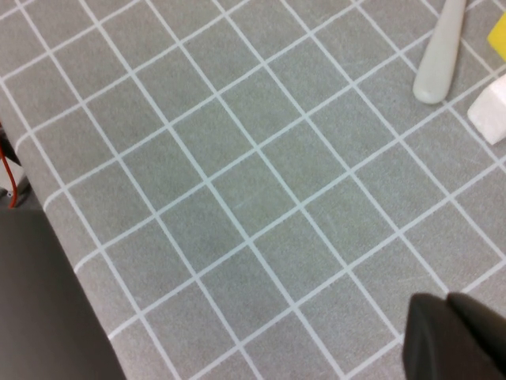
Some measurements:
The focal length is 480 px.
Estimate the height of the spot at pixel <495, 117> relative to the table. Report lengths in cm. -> around 2.1 cm
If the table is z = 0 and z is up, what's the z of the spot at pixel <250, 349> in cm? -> around 0.0 cm
